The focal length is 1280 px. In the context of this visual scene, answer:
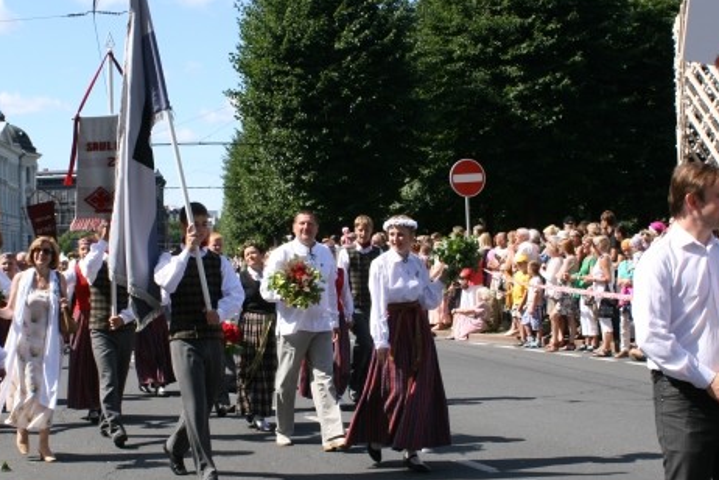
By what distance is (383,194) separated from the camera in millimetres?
38794

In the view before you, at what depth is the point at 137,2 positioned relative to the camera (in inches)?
393

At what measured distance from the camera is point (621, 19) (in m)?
38.7

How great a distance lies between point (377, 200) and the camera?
38694mm

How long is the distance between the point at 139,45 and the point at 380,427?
3.50m

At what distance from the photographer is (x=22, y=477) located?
9.64 m

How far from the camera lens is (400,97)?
3785 cm

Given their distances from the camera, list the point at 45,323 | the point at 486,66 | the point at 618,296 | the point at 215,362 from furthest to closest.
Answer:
the point at 486,66 → the point at 618,296 → the point at 45,323 → the point at 215,362

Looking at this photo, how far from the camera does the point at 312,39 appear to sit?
3750cm

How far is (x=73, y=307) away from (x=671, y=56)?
3050 centimetres

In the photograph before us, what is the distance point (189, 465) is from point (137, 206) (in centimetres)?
214

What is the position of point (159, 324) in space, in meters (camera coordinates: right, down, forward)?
(-2.36, 1.00, 15.04)

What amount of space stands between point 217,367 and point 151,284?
0.94 metres

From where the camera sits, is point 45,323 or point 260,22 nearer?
point 45,323

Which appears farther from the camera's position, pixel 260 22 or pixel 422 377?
pixel 260 22

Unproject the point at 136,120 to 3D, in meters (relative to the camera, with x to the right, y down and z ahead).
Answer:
(-1.73, -0.92, 9.86)

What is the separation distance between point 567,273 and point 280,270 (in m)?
10.5

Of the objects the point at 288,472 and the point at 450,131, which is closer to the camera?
the point at 288,472

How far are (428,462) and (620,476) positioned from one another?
159 centimetres

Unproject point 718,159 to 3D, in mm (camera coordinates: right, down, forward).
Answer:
(7578, -1694, 27319)

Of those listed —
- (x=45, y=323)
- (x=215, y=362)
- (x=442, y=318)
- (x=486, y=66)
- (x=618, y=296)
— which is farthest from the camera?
(x=486, y=66)

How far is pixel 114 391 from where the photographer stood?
11.4 m

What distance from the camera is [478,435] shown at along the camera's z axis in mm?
11372
